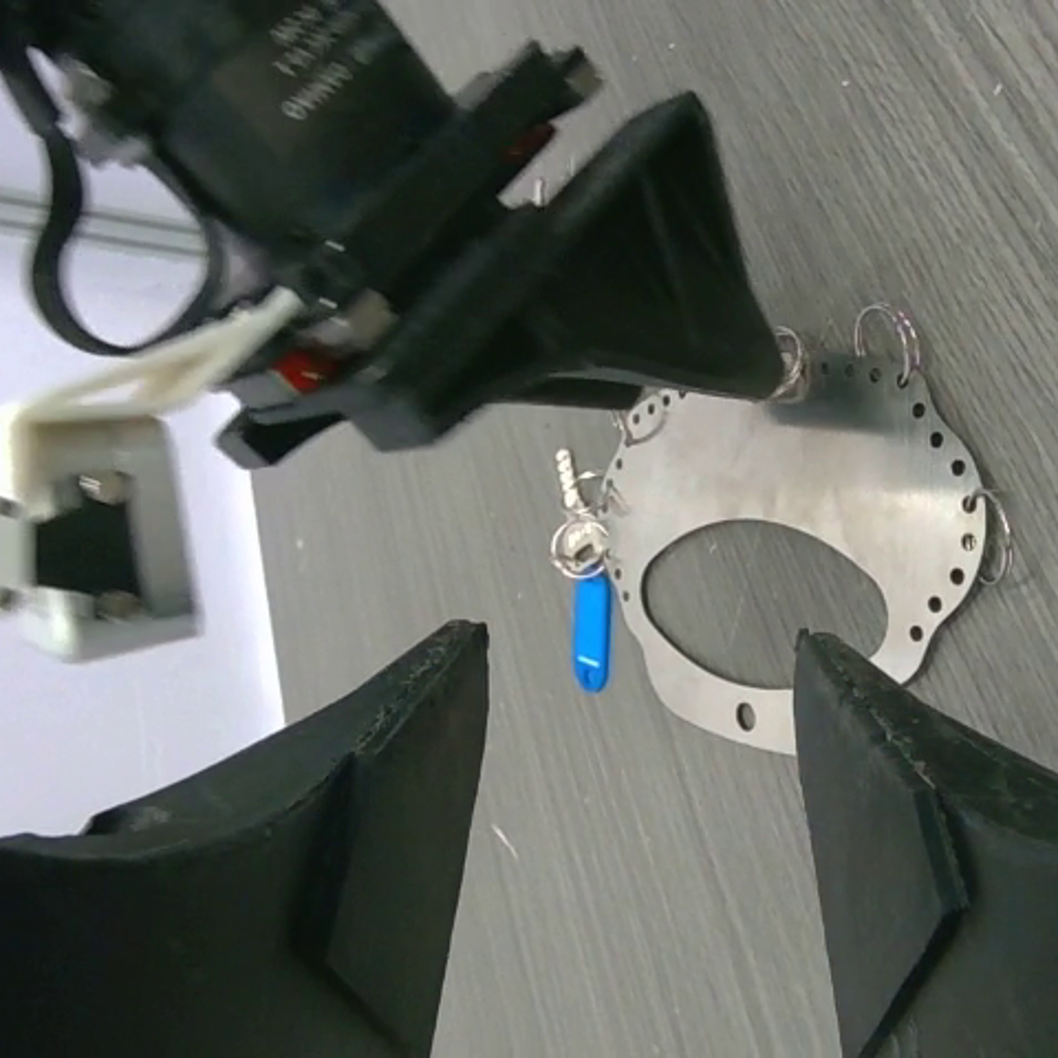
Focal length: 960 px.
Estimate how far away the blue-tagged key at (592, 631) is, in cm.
37.6
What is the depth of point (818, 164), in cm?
27.5
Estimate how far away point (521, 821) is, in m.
0.424
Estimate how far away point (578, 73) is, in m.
0.196
